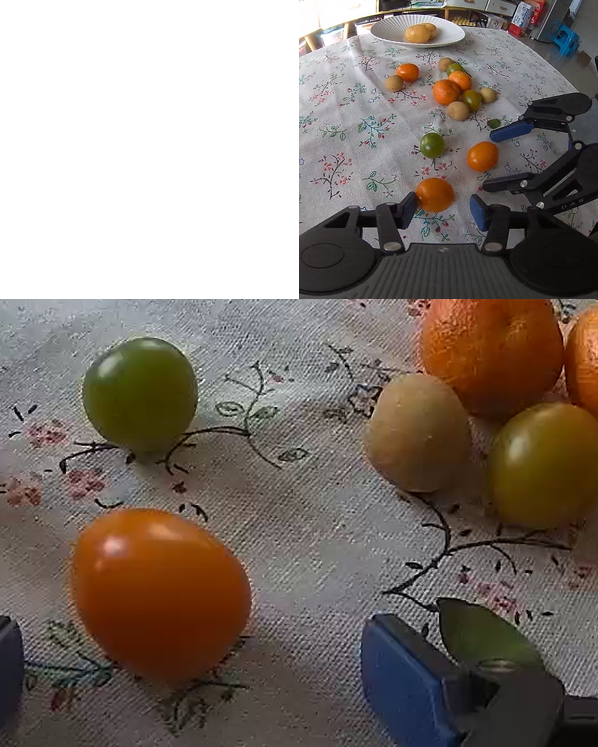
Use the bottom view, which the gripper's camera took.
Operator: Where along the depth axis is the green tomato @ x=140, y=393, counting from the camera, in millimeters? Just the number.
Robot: 187
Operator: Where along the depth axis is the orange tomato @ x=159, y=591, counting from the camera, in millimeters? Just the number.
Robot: 147
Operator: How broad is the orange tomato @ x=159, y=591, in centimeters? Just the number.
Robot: 3.7
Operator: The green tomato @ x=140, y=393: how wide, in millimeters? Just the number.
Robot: 28
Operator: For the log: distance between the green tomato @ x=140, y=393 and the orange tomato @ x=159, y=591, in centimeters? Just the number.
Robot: 5.6
